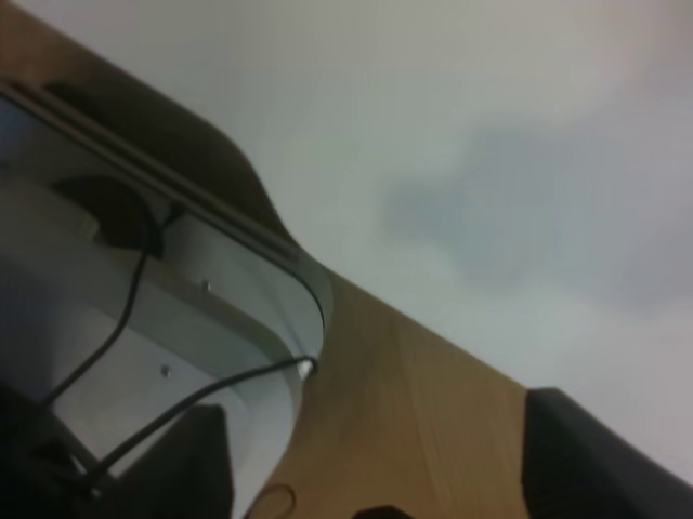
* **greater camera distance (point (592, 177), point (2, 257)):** Point (2, 257)
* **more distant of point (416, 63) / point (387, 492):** Point (387, 492)
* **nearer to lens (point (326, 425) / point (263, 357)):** Point (263, 357)
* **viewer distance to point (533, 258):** 27.1 centimeters
